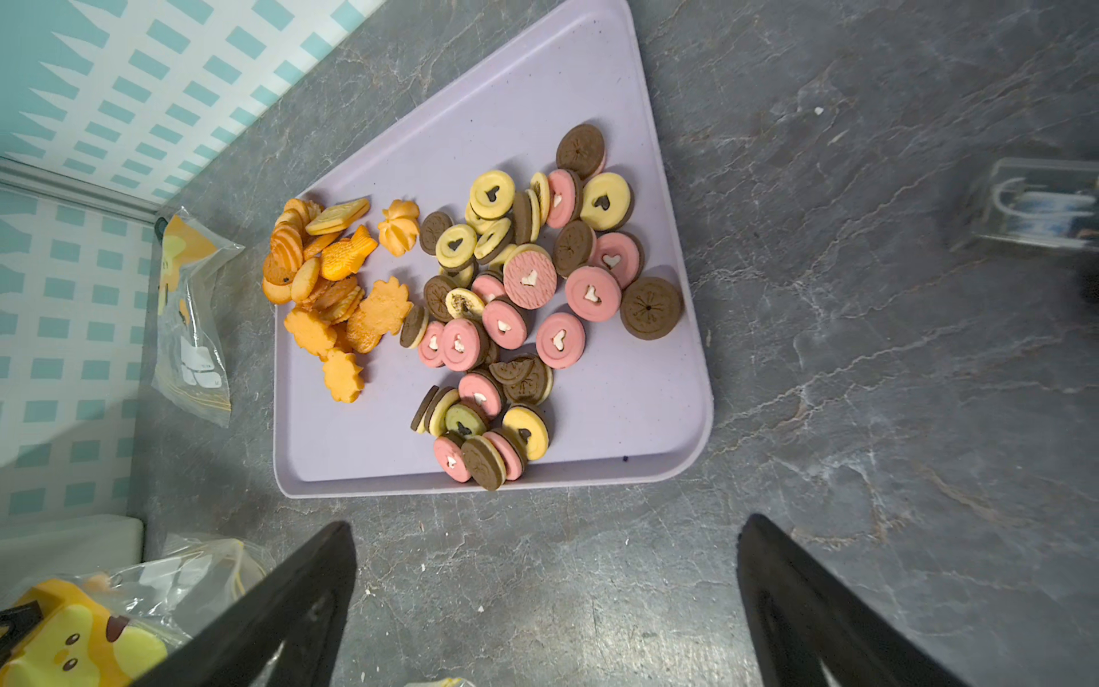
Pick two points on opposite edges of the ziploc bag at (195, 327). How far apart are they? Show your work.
True size: about 21.1 cm
Edges: (189, 411), (204, 226)
Apparent size = sqrt((204 - 189)^2 + (411 - 226)^2) = 186 px
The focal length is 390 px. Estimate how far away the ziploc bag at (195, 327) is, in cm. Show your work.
Distance = focal length * true size / apparent size = 390 * 21.1 / 186 = 44.2 cm
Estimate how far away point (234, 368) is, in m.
0.451
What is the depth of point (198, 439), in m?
0.482
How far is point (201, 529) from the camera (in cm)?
45.0
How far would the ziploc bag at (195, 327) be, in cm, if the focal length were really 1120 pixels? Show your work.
Distance = focal length * true size / apparent size = 1120 * 21.1 / 186 = 127.1 cm
